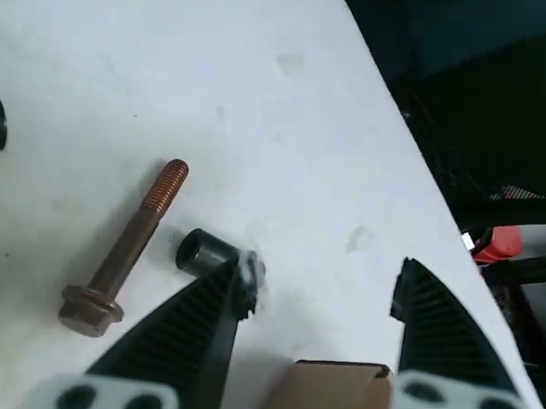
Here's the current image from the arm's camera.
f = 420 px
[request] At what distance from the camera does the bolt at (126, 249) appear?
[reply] 154 mm
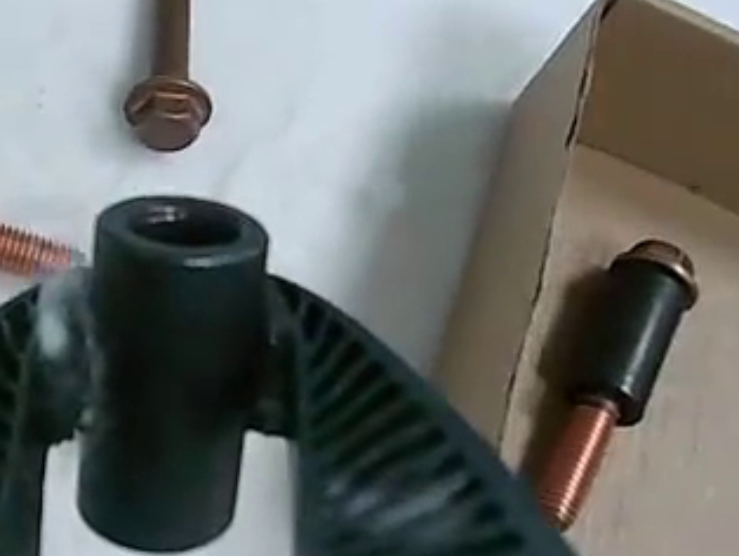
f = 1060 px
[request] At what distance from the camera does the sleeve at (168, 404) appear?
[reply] 122 mm
